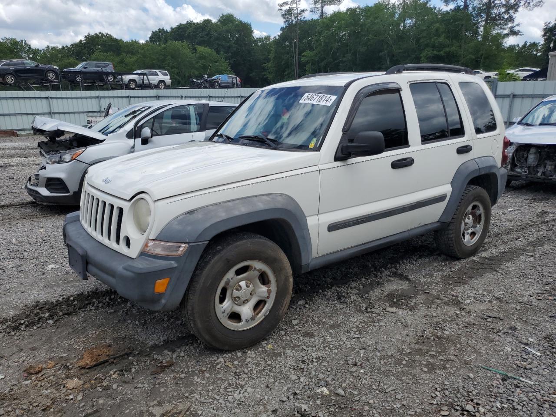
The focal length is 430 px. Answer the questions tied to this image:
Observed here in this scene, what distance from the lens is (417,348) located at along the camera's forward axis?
3.19 m

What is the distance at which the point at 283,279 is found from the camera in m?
3.22

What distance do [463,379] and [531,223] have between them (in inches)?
174

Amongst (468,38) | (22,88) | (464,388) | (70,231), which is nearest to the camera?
(464,388)

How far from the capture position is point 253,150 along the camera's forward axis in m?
3.60

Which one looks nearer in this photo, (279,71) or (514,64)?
(514,64)

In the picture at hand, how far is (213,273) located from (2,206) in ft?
20.9

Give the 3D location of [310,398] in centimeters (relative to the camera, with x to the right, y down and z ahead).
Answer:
(20, 118, 267)

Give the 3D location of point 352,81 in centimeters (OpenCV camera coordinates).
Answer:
(65, -111, 375)

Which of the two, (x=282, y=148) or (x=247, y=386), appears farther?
(x=282, y=148)

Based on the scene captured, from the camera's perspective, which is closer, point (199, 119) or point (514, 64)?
point (199, 119)

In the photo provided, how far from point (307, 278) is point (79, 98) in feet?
68.9

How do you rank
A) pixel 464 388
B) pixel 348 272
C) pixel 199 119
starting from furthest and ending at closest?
pixel 199 119 → pixel 348 272 → pixel 464 388

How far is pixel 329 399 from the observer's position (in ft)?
8.71

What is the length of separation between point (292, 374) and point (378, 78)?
8.72 feet

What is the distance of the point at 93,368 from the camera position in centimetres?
297

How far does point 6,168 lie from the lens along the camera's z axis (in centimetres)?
1122

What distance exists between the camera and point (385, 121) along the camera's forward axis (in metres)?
3.87

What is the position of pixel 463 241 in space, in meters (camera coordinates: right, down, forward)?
(2.07, 0.37, 4.77)

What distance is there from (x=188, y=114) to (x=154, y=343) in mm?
5472

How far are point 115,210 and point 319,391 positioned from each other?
72.2 inches

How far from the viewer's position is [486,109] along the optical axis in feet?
16.1

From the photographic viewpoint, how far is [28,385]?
279 centimetres
